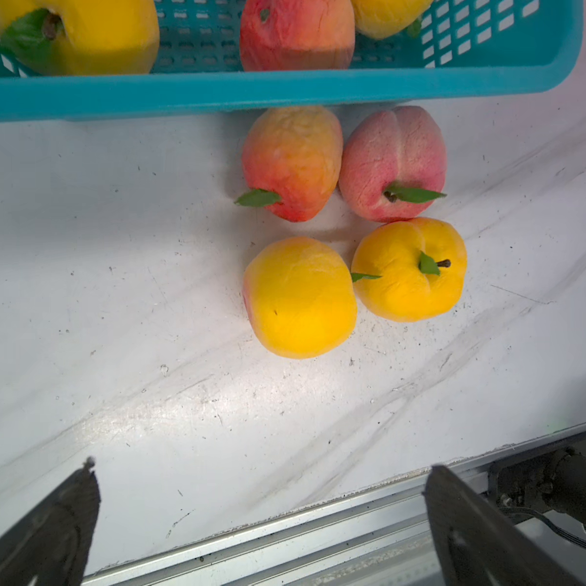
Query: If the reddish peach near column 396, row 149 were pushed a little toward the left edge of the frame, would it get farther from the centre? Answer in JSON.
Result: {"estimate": "no"}
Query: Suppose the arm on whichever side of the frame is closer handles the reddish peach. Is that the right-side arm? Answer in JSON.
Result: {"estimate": "yes"}
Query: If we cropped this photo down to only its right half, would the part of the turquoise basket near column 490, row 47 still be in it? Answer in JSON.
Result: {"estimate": "yes"}
